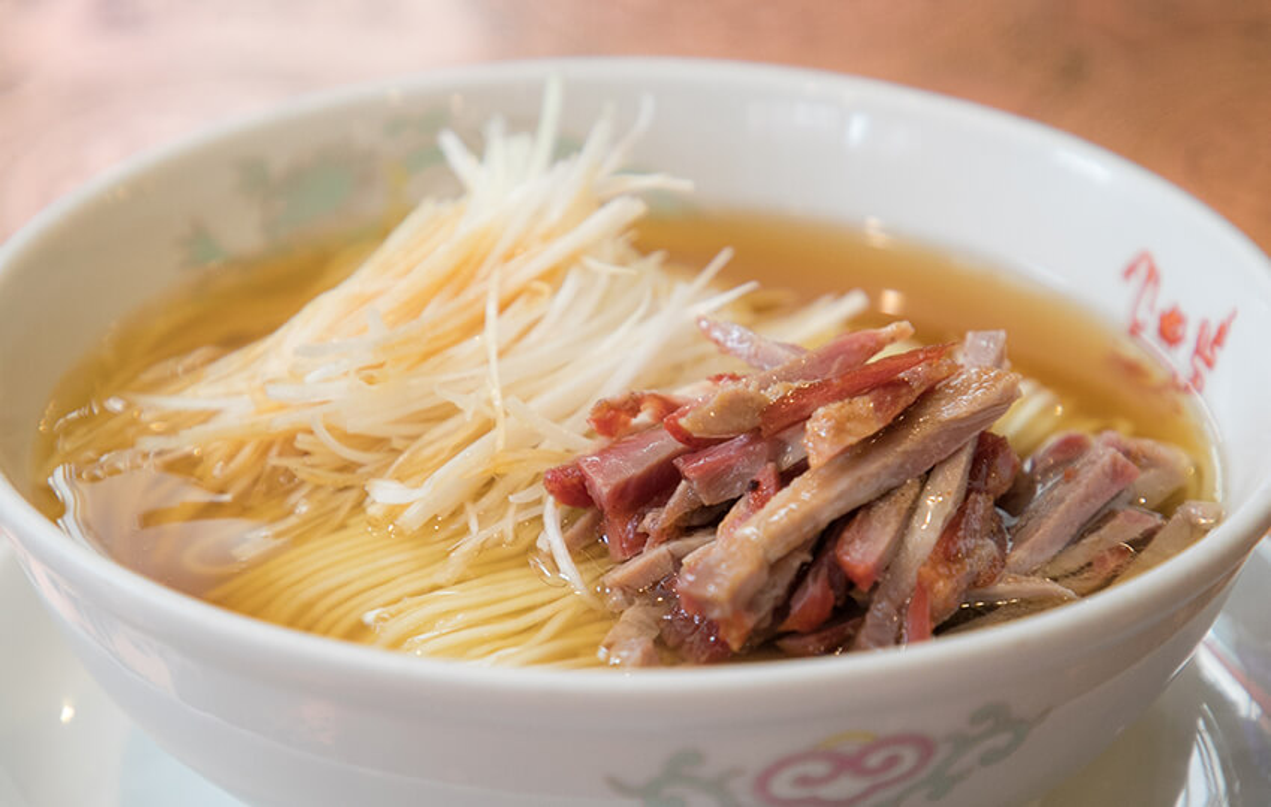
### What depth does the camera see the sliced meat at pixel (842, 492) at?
24.1 cm.

